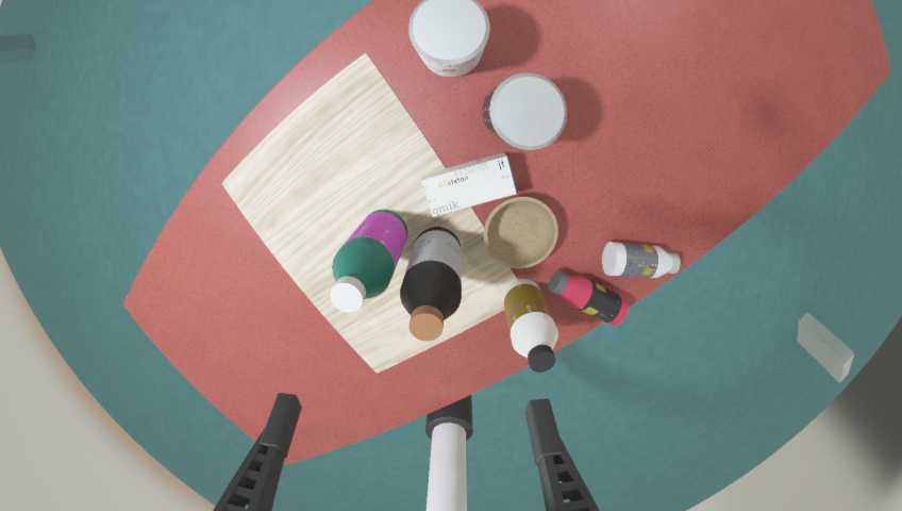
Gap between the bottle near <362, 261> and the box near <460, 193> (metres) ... 0.044
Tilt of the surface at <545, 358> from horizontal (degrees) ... 1
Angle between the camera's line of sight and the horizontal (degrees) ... 67
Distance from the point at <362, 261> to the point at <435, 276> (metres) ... 0.071
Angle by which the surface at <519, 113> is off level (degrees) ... 0
